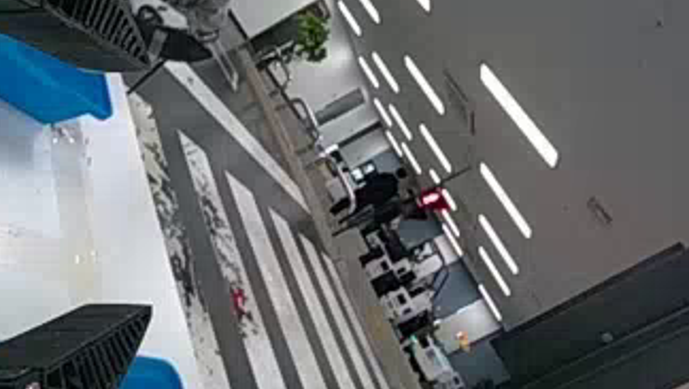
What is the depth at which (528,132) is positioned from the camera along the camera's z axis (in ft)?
15.195

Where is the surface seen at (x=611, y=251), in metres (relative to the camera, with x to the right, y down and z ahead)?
(2.447, 0.528, 4.412)

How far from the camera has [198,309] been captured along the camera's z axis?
2.338 m

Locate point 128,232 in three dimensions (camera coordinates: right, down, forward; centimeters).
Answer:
(-29.1, 5.2, 60.3)

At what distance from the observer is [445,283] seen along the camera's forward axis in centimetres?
955.0

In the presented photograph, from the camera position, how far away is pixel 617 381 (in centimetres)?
144.4

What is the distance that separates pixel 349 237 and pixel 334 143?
1.761 meters

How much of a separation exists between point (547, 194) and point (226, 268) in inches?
144.96

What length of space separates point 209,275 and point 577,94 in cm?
294.2

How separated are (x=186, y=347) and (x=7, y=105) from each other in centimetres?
36.3

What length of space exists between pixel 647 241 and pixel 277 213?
3409 millimetres

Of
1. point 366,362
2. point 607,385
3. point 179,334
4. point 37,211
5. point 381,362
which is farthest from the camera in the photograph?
point 381,362

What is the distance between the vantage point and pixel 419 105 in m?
7.604

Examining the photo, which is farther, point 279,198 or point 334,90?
point 334,90

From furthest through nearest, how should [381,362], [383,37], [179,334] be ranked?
[383,37] > [381,362] > [179,334]

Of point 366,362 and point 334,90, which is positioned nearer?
point 366,362

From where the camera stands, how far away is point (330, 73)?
8.064 meters

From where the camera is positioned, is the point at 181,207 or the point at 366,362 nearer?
the point at 181,207

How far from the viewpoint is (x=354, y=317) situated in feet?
20.488

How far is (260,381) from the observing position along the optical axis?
258.7 cm

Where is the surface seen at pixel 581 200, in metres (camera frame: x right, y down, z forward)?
(2.187, 0.057, 4.418)

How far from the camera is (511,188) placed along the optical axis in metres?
6.182

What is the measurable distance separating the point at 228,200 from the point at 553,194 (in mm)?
3355
